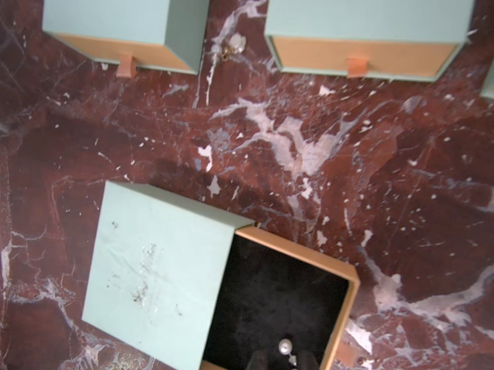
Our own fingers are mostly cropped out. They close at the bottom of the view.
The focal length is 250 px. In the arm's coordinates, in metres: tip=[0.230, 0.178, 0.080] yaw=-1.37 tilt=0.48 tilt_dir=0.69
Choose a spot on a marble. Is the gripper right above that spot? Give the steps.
Marble: pixel (475, 199)
Spot straight below the gripper: (304, 305)
Error right in the picture ≈ 0.095 m
Error up in the picture ≈ 0.060 m
Picture right, in the arm's axes = (cos(yaw), sin(yaw)) = (cos(-1.37), sin(-1.37)) = (0.199, -0.980)
Picture up, in the arm's axes = (-sin(yaw), cos(yaw)) = (0.980, 0.199)
Move = error right × picture right + error up × picture up = 0.095 × (0.199, -0.980) + 0.060 × (0.980, 0.199) = (0.078, -0.081) m
Goal = tip + move = (0.230, 0.178) + (0.078, -0.081) = (0.308, 0.097) m
Length of the move = √(0.078² + (-0.081)²) = 0.112 m
Lined up (within 0.02 m)? 0.112 ≥ 0.02, so no
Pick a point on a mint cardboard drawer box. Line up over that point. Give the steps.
Mint cardboard drawer box: pixel (154, 30)
Spot straight below the gripper: (304, 305)
Error right in the picture ≈ -0.084 m
Error up in the picture ≈ 0.149 m
Picture right, in the arm's axes = (cos(yaw), sin(yaw)) = (cos(-1.37), sin(-1.37)) = (0.199, -0.980)
Picture up, in the arm's axes = (-sin(yaw), cos(yaw)) = (0.980, 0.199)
Move = error right × picture right + error up × picture up = -0.084 × (0.199, -0.980) + 0.149 × (0.980, 0.199) = (0.129, 0.112) m
Goal = tip + move = (0.230, 0.178) + (0.129, 0.112) = (0.359, 0.290) m
Length of the move = √(0.129² + 0.112²) = 0.171 m
Lined up to begin with (within 0.02 m)? 0.171 ≥ 0.02, so no
